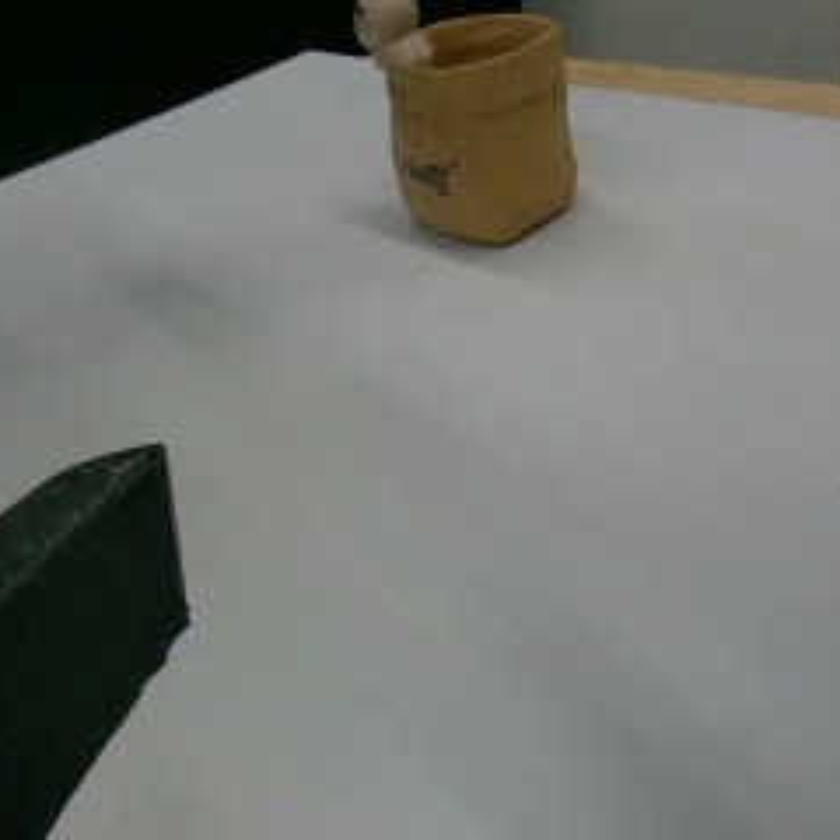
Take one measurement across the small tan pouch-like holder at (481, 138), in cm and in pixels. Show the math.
Physical size ≈ 7.2 cm
Edges: (395, 140), (565, 121)
Size in the image = √((565 − 395)² + (140 − 121)²) = 171 px
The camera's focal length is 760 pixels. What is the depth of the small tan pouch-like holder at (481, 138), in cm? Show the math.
Depth = focal length × physical size / size in the image = 760 × 7.2 / 171 = 32.0 cm
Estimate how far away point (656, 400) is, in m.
0.238
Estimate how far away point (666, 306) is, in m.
0.276
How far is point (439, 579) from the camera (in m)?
0.200
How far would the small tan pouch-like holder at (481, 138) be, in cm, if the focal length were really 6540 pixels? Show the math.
Depth = focal length × physical size / size in the image = 6540 × 7.2 / 171 = 275.4 cm
